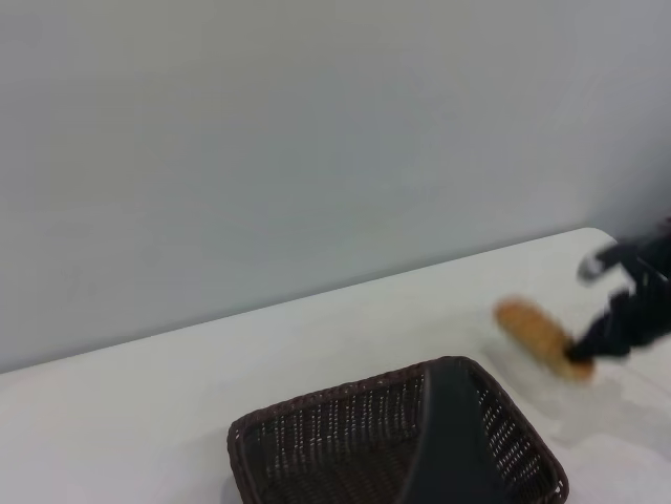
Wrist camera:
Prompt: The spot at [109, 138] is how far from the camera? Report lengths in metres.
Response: 0.683 metres.

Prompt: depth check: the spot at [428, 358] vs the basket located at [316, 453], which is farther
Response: The spot at [428, 358].

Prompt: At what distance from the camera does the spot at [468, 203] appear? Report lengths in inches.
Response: 39.7 inches.

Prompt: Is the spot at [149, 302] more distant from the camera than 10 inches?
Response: Yes.

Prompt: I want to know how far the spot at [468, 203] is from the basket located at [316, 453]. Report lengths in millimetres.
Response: 478 millimetres.

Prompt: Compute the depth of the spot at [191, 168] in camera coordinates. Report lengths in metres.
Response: 0.749 metres.

